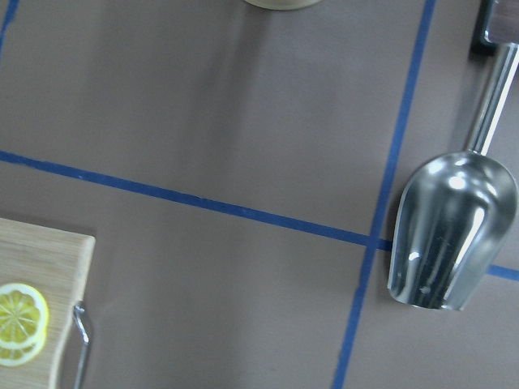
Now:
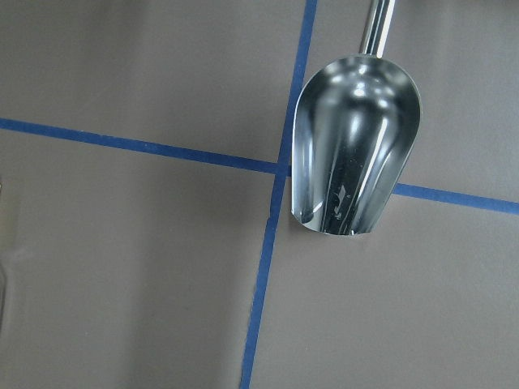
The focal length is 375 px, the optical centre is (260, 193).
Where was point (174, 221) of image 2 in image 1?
[267, 285]
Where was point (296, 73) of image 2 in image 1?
[390, 153]
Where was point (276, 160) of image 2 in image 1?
[367, 233]
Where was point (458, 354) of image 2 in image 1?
out of view
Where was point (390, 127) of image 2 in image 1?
[487, 218]
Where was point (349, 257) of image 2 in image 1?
[430, 328]
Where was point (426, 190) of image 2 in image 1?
[503, 270]
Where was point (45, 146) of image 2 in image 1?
[143, 204]
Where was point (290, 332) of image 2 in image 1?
out of view
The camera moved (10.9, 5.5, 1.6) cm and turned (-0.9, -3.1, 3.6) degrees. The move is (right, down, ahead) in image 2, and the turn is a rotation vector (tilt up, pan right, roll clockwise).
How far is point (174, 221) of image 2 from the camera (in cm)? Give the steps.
Same point in image 1: (267, 285)
Lens distortion: small
Corrected for the turn = (267, 285) rotated by (0.9, 3.1, -3.6) degrees = (293, 278)
Shift in x = 293 − 174 = 119 px
Pixels from centre = 293 − 260 = 33 px
Depth = (focal length × move right − pixels from centre × move ahead) / shift = (375 × 10.9 − 33 × 1.6) / 119 = (4087.5 − 52.8) / 119 = 4034.7 / 119 = 33.9 cm
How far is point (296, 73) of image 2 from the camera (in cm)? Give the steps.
Same point in image 1: (390, 153)
Lens distortion: small
Corrected for the turn = (390, 153) rotated by (0.9, 3.1, -3.6) degrees = (410, 137)
Shift in x = 410 − 296 = 114 px
Pixels from centre = 410 − 260 = 150 px
Depth = (focal length × move right − pixels from centre × move ahead) / shift = (375 × 10.9 − 150 × 1.6) / 114 = (4087.5 − 240) / 114 = 3847.5 / 114 = 33.8 cm
